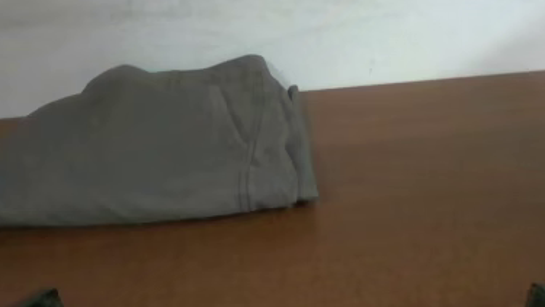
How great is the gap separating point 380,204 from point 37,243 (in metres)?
0.292

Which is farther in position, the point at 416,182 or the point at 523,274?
the point at 416,182

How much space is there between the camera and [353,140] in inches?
20.07

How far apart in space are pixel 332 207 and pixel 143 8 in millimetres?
347

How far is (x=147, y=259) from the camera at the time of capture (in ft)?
1.233

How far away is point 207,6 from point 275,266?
35.4 cm

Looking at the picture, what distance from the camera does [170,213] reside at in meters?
0.403

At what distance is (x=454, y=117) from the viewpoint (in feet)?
1.752

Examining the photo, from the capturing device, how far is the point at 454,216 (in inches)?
15.24

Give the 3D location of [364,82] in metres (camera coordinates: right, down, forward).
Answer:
(0.124, -0.096, 0.628)

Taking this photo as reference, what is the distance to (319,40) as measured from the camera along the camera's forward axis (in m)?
0.600

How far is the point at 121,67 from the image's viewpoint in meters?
0.600

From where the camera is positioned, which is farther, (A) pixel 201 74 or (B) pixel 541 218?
(A) pixel 201 74

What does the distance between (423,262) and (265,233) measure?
12.7 cm

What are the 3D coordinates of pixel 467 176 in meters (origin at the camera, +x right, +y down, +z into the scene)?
(0.183, 0.022, 0.433)

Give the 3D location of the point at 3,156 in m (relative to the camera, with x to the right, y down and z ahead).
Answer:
(-0.252, 0.003, 0.456)

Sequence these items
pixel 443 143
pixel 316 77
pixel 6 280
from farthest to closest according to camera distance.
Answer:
pixel 316 77 → pixel 443 143 → pixel 6 280

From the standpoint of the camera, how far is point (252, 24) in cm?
58.8

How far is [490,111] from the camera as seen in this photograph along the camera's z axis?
54.1cm

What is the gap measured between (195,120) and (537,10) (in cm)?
45.9

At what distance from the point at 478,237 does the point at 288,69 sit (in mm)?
340

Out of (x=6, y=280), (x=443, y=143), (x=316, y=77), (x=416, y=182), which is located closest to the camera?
(x=6, y=280)

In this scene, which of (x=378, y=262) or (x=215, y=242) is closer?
(x=378, y=262)
